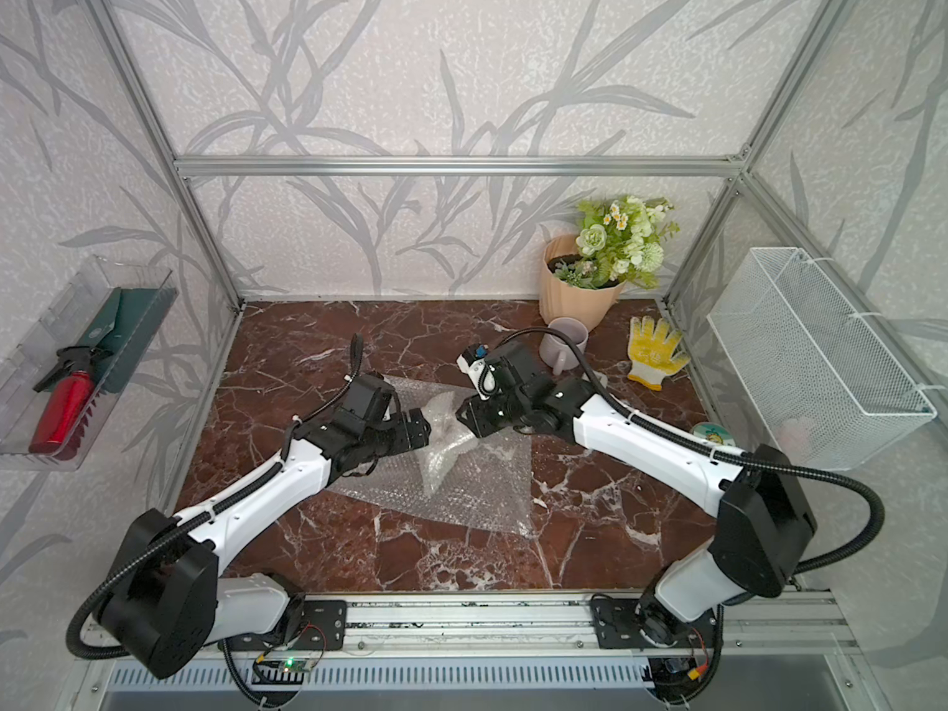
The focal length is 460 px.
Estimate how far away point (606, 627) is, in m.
0.74
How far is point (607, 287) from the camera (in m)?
1.02
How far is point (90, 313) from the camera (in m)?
0.76
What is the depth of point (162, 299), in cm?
74.5
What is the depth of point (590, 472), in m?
0.93
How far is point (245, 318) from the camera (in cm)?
119.9
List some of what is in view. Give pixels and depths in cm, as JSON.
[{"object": "pale pink mug", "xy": [555, 351], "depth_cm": 103.4}, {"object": "red handled pruning shears", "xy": [58, 425], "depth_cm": 57.7}, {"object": "aluminium mounting rail", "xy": [530, 626], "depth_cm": 76.5}, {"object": "terracotta flower pot", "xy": [559, 298], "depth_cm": 105.1}, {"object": "green garden trowel", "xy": [138, 315], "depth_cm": 69.8}, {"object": "yellow work glove", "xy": [650, 352], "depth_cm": 111.3}]
